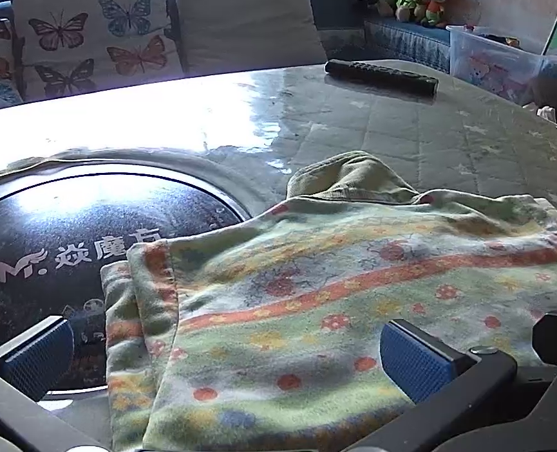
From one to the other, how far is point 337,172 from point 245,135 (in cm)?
13.8

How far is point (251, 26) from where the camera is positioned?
5.939 feet

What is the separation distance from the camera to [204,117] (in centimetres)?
49.8

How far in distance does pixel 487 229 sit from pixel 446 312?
0.338 ft

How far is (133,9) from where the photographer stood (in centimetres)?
159.4

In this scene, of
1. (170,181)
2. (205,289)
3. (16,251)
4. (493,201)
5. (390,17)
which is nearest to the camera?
(205,289)

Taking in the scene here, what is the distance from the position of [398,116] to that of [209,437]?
0.454 metres

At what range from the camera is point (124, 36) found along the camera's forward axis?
5.252 ft

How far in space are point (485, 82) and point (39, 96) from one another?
1.593 meters

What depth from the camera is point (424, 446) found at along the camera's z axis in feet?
0.218

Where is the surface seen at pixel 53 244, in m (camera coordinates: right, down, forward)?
(-0.152, 0.014, 0.300)

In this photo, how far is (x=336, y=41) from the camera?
2.073 metres

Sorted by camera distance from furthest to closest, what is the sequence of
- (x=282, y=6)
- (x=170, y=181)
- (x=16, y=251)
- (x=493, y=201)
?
(x=282, y=6)
(x=170, y=181)
(x=493, y=201)
(x=16, y=251)

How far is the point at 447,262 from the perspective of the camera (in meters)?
0.255

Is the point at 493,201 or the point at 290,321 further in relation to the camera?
the point at 493,201

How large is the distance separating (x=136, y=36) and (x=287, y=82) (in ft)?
4.078

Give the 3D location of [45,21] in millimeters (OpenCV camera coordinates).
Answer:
(-828, -739, 1465)

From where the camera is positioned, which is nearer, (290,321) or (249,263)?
(290,321)

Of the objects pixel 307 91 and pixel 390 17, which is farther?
pixel 390 17

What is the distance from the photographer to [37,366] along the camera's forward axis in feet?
0.379

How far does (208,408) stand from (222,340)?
4.1cm

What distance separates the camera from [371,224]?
0.285 metres

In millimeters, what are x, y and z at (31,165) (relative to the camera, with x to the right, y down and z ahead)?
(-223, -54, 391)
